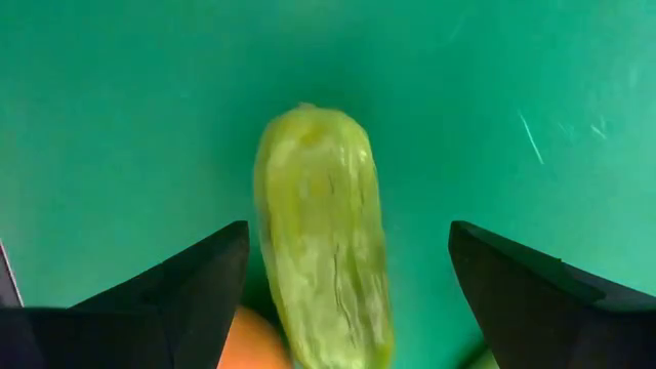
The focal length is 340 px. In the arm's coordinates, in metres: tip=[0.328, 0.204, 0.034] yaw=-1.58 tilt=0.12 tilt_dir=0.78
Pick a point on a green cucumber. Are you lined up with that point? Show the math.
Green cucumber: at (327, 246)
Spot straight below the gripper: (358, 238)
Gap right in the image ~ -0.010 m
Gap up in the image ~ -0.002 m
Image right, in the arm's axes = (cos(yaw), sin(yaw)) = (cos(-1.58), sin(-1.58)) = (-0.009, -1.000)
Image up, in the arm's axes = (-sin(yaw), cos(yaw)) = (1.000, -0.009)
Move = gap right * image right + gap up * image up = -0.010 * (-0.009, -1.000) + (-0.002) * (1.000, -0.009) = (-0.002, 0.010) m
Target = tip + move = (0.328, 0.204) + (-0.002, 0.010) = (0.326, 0.214) m
Distance to move = sqrt((-0.002)**2 + 0.010**2) = 0.010 m
Lined up (within 0.02 m)? 0.010 < 0.02, so yes
